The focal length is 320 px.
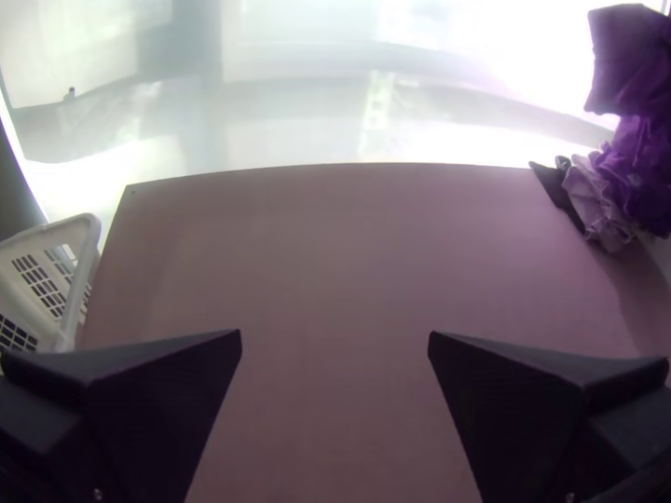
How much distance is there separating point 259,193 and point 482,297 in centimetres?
37.9

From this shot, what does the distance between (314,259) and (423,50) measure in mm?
489

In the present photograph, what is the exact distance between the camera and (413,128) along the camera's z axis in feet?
2.260

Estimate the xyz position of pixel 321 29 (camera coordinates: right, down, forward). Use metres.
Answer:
(-0.026, -0.410, 0.490)

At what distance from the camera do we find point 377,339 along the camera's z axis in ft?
1.188

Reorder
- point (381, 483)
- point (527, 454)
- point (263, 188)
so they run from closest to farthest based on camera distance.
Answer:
point (527, 454) < point (381, 483) < point (263, 188)

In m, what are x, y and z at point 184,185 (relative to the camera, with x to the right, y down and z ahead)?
(-0.262, -0.116, 0.510)

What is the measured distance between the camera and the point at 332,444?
0.912ft

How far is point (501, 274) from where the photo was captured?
17.56 inches

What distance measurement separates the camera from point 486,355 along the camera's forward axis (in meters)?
0.073

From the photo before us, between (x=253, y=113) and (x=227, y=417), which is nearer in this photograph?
(x=227, y=417)

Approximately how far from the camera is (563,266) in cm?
47.2

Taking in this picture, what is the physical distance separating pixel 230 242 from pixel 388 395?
0.950 feet

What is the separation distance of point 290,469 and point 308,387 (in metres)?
0.090

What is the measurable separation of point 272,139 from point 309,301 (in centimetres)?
40.6

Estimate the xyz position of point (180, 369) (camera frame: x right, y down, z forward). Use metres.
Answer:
(-0.038, 0.029, 0.068)

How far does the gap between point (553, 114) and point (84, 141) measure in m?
1.191

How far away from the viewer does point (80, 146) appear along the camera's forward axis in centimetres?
50.9

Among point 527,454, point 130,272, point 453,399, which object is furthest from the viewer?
point 130,272

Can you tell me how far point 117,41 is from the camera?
1.281ft

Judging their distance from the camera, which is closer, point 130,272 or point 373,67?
point 130,272

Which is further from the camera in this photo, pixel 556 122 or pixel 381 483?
pixel 556 122

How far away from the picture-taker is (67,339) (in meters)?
0.277
